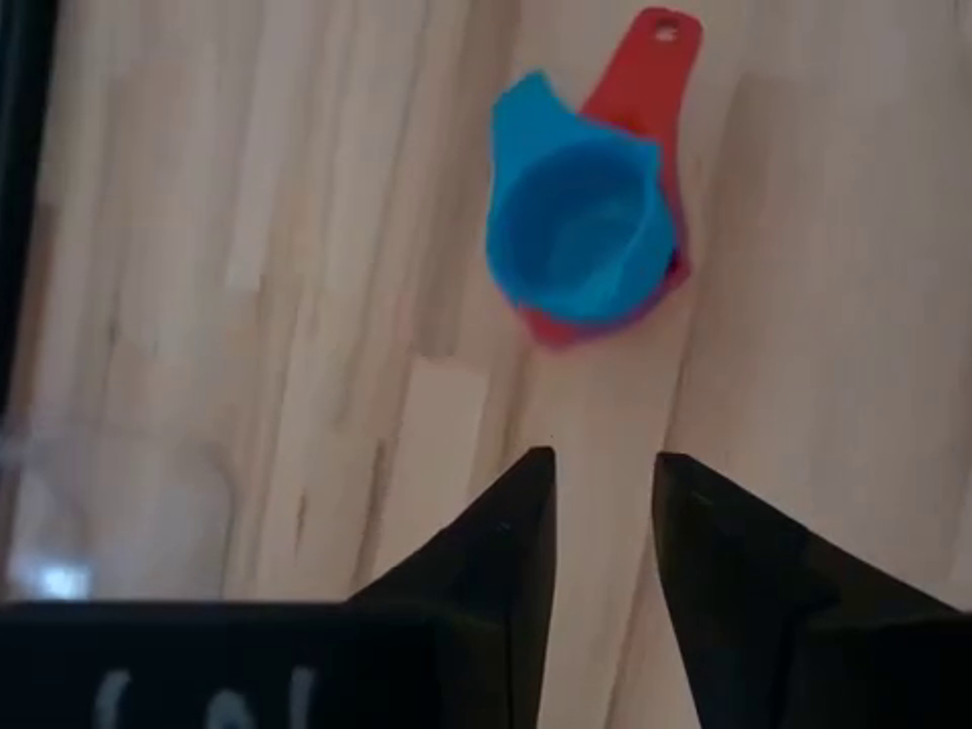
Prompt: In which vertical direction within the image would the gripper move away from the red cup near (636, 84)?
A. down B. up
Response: A

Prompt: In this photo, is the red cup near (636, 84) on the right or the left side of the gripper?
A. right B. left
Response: A

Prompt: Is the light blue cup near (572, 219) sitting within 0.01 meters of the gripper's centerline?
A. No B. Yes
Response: A

